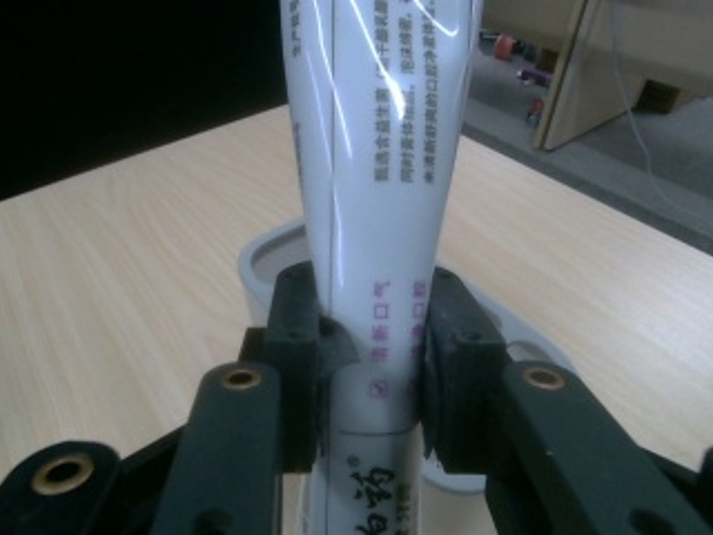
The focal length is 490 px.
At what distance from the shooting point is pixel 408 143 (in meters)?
0.077

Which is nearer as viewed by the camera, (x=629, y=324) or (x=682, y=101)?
(x=629, y=324)

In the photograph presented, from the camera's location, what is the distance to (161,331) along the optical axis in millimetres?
336

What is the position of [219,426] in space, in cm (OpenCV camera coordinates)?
(-1.6, 1.9, 5.7)

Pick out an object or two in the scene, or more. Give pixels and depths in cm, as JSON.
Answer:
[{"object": "tube", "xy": [377, 188], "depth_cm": 7.7}]

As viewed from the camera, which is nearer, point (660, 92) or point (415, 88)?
point (415, 88)

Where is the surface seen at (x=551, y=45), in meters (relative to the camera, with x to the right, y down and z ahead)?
(0.618, -0.708, 1.591)

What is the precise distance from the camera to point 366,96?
0.249 feet

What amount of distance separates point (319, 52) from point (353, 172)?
1.9 centimetres

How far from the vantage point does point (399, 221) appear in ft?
0.255

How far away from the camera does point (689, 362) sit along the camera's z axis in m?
0.330

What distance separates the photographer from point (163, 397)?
0.973 ft

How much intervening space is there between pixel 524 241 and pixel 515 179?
0.310 feet

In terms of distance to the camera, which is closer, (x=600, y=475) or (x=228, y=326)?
(x=600, y=475)

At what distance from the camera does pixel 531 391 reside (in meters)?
0.068

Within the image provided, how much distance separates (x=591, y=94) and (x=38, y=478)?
194.2 cm

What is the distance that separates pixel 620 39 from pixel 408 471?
1.698 metres

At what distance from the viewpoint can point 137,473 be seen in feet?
0.198
